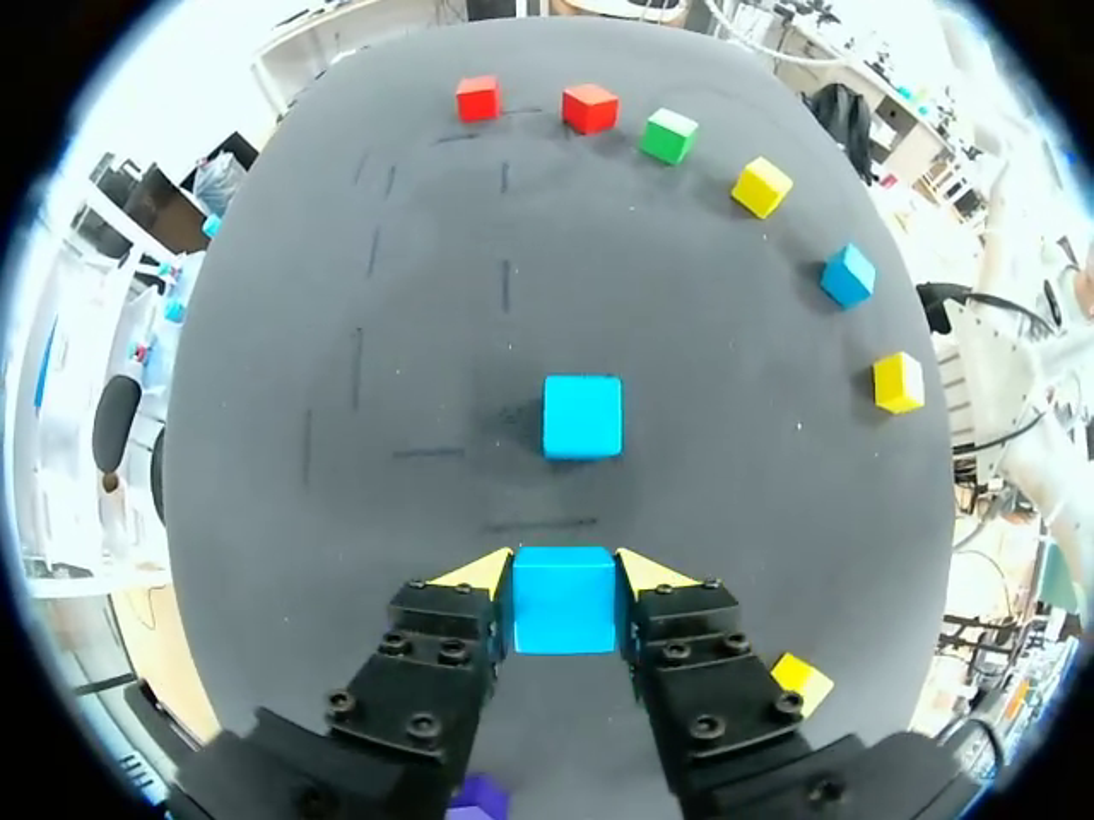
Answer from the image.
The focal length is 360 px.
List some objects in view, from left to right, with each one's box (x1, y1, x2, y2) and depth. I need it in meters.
green cube: [639, 108, 697, 164]; 0.183 m
yellow cube: [732, 157, 793, 219]; 0.179 m

